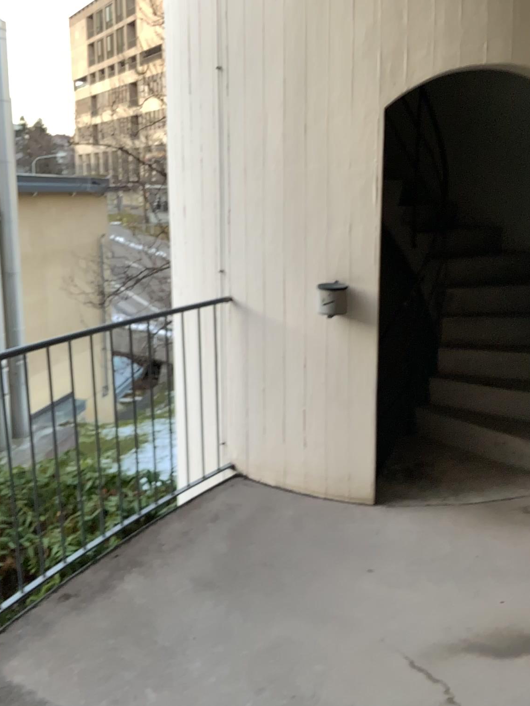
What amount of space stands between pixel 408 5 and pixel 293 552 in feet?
8.34

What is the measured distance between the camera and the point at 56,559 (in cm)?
315

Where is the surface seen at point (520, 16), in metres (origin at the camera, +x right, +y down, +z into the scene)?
(1.19, -1.56, 3.37)

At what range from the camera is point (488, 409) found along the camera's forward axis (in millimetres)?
4773

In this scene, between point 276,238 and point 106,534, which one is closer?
point 106,534

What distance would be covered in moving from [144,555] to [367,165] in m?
2.06

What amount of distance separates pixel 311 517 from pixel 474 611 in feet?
3.30

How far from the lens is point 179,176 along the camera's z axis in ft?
13.8

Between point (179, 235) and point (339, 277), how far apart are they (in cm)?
110

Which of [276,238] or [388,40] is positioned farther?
[276,238]

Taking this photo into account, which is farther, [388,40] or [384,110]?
[384,110]

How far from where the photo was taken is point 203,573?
3.20m

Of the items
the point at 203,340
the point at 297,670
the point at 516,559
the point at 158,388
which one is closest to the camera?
the point at 297,670

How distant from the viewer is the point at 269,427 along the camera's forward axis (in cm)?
406

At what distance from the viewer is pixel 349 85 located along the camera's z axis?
11.4ft

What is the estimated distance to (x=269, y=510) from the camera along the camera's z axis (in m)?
3.81

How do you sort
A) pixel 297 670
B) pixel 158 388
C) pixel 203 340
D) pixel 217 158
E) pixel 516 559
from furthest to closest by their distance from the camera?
pixel 203 340
pixel 217 158
pixel 158 388
pixel 516 559
pixel 297 670

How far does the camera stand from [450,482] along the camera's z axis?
13.7 ft

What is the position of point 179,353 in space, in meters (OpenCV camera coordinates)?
(-0.51, 0.00, 4.41)

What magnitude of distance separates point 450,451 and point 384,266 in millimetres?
1228

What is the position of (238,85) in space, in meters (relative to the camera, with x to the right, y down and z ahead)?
(-0.14, -1.38, 3.79)

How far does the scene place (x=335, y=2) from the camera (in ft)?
11.2

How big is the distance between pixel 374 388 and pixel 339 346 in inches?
41.9
